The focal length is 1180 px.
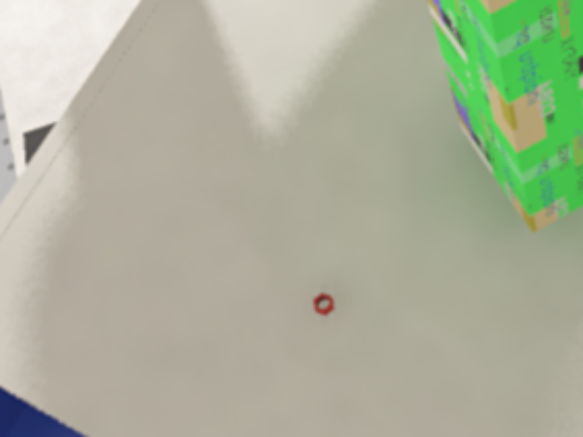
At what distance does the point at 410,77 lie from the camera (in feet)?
2.160

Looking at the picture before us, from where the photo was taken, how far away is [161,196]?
2.184ft

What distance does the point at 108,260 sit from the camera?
2.151 ft

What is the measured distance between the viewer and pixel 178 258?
644mm

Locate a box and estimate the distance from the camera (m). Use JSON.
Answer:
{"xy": [532, 1], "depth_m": 0.441}

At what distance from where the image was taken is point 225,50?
0.701 m
